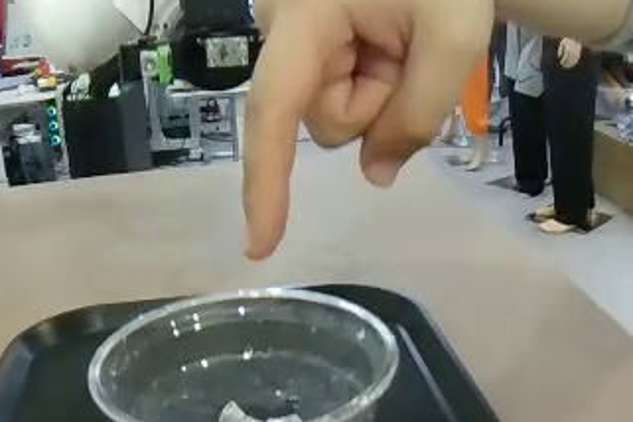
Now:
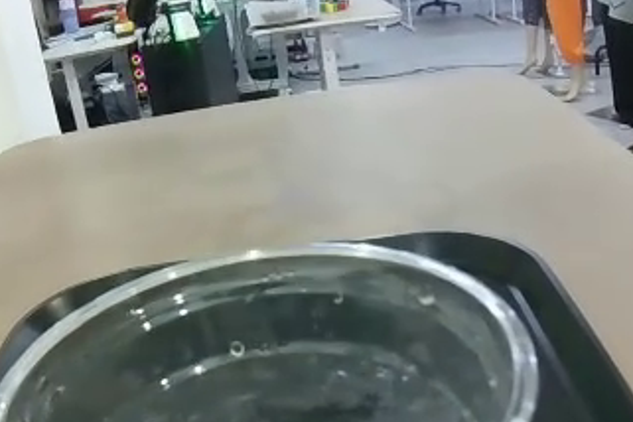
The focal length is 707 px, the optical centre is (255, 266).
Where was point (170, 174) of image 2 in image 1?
[115, 229]
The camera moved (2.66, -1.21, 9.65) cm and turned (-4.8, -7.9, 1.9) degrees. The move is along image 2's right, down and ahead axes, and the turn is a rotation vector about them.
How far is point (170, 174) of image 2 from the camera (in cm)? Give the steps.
Match in image 1: (115, 229)
Lens distortion: small
With the camera's turn undone = (115, 229) rotated by (4.8, 7.9, -1.9) degrees = (211, 173)
Disparity in x = 211 - 170 = 41 px
Pixels from centre = 211 - 255 = -44 px
Depth = (focal length * move right - pixels from centre * move ahead) / disparity = (707 * 2.66 - (-44) * 9.65) / 41 = (1880.62 - (-424.6)) / 41 = 2305.22 / 41 = 56.2 cm
